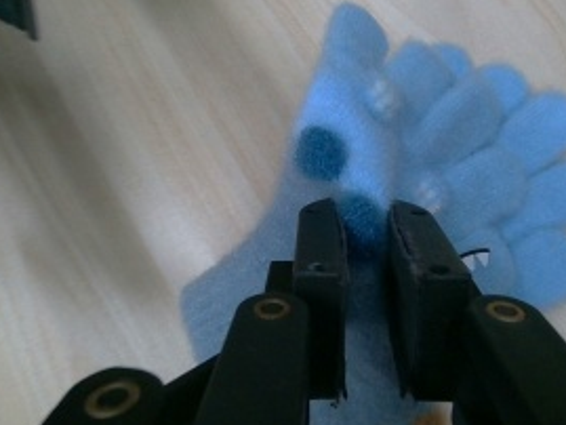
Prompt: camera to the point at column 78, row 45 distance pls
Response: about 7.0 in

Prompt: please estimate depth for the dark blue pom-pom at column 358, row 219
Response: about 3.6 in

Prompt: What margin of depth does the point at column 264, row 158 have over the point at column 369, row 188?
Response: about 2.7 in

